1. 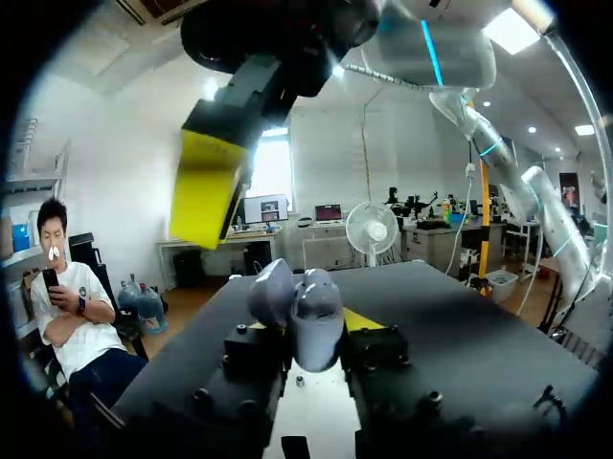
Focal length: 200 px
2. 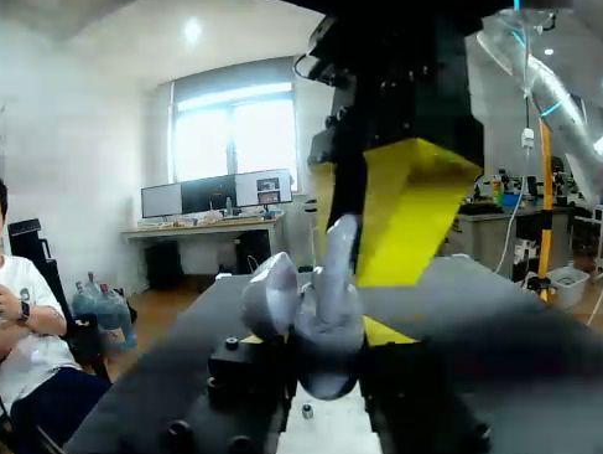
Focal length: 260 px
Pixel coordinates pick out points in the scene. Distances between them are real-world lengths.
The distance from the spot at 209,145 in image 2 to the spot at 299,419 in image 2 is 3.18 meters.
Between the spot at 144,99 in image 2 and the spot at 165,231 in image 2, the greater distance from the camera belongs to the spot at 144,99 in image 2.
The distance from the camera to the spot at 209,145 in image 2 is 2.94 meters.
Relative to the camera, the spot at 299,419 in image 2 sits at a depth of 0.20 meters.
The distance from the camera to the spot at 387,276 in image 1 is 0.58 meters.
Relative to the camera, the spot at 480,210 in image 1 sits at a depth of 2.37 meters.
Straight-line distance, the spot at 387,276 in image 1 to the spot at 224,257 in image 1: 2.73 meters.
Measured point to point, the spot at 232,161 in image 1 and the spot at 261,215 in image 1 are 2.54 meters apart.
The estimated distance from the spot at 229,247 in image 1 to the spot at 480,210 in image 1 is 3.91 meters.
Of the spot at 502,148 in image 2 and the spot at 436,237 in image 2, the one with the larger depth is the spot at 502,148 in image 2.
